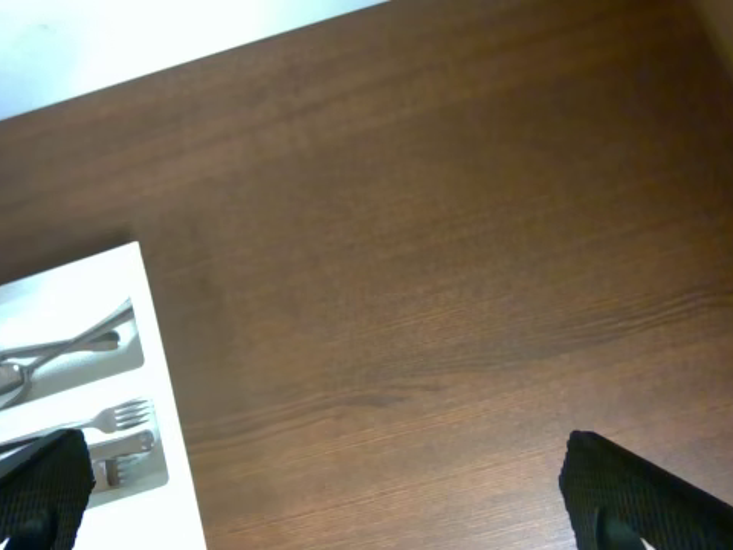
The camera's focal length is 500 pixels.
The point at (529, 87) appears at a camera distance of 54 cm.
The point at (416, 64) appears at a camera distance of 54 cm.
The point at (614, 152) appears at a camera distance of 52 cm.
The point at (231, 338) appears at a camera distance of 47 cm.
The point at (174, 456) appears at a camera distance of 40 cm.
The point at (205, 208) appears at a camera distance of 51 cm.
